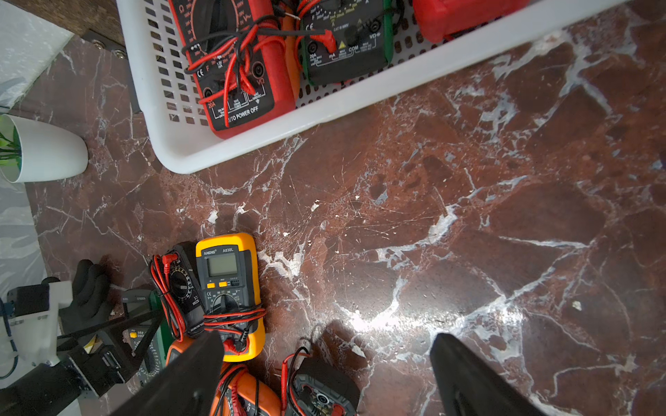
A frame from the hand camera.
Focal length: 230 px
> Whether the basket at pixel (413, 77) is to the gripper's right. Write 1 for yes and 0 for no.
1
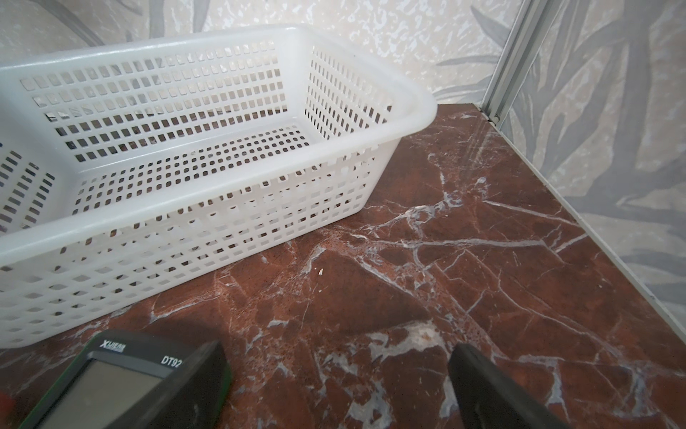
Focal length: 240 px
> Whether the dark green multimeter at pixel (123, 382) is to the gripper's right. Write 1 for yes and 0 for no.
0
